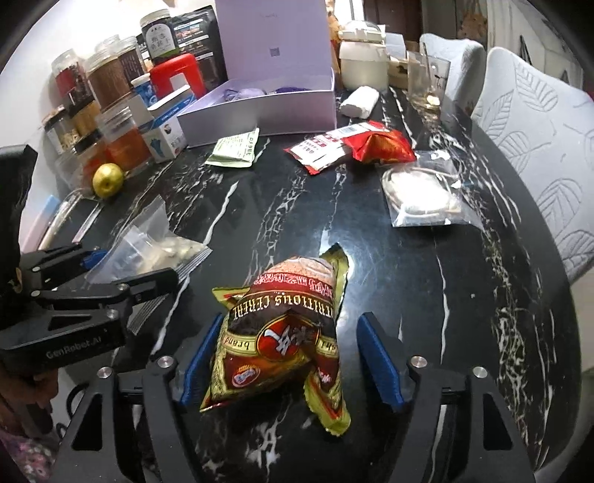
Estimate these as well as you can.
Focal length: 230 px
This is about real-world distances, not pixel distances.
> Measure the straight-line distance from pixel (268, 145) to pixel (403, 330).
It's about 0.25 m.
> Which one is closer up, pixel (364, 434) or pixel (153, 312)?
The nearer one is pixel (364, 434).
> Distance from camera: which is greater, pixel (489, 245) or pixel (403, 330)?
Pixel (489, 245).
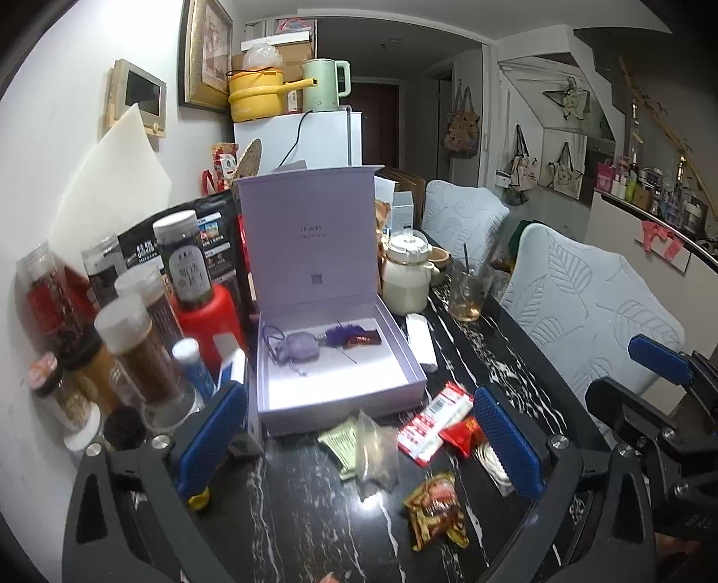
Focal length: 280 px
> Measure the straight-line distance from pixel (491, 508) to pixel (203, 262).
It's about 0.46 m.
> Which one is closer up, pixel (451, 411) or pixel (270, 267)?
The nearer one is pixel (451, 411).
> Distance from camera: which is greater, pixel (510, 394) or pixel (385, 127)?
Pixel (385, 127).
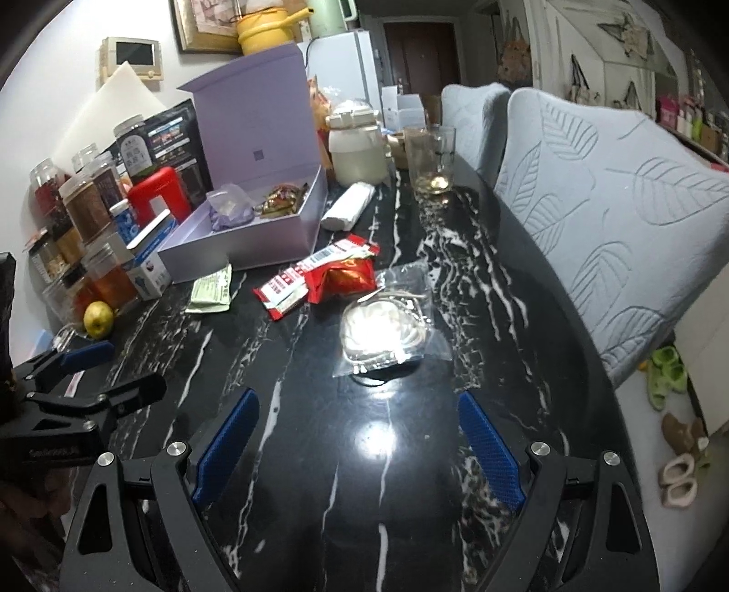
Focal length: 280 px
> Measure the straight-line distance from pixel (328, 424) to pixel (198, 166).
It's about 0.54 m.
> Which one is closer up, pixel (242, 287) or pixel (194, 360)?
The nearer one is pixel (194, 360).
> Distance from camera: which is greater, pixel (338, 508) or pixel (398, 550)?
Pixel (338, 508).
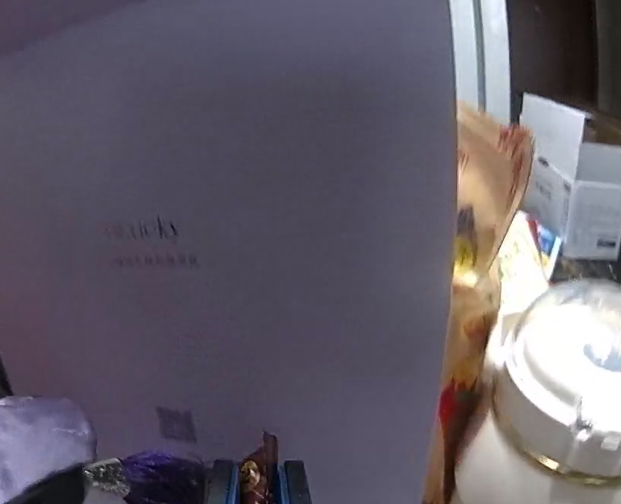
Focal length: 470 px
> Measure the straight-line distance from pixel (117, 267) to pixel (356, 162).
It's about 0.10 m.
> Which one is closer up, pixel (66, 106) or pixel (1, 484)?
The nearer one is pixel (1, 484).
> Distance from camera: which is greater, pixel (117, 267) or pixel (254, 30)?
Pixel (117, 267).
